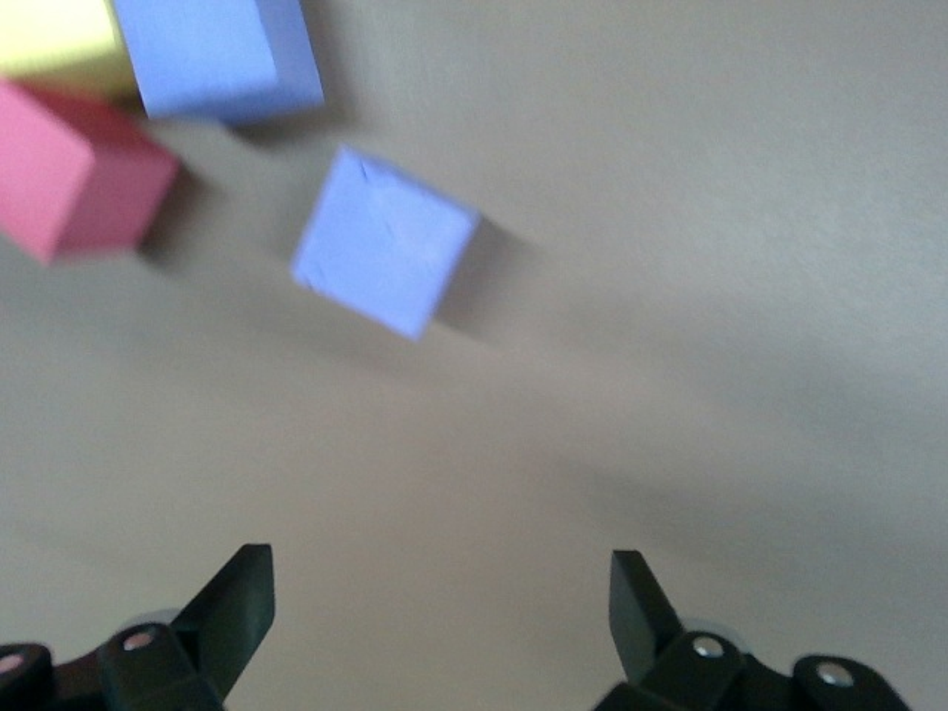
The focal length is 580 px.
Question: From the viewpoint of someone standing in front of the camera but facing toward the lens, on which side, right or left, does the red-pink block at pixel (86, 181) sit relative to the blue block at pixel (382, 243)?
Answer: right

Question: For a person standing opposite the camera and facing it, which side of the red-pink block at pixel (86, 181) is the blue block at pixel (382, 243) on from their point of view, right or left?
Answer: left

